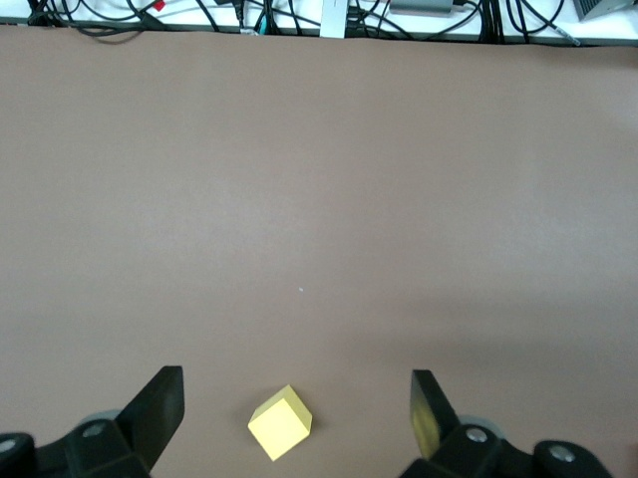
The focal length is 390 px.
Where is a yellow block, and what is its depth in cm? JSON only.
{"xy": [280, 423], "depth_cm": 52.5}
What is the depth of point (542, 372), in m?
0.572
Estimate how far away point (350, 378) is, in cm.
58.2
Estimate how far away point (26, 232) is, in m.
0.609
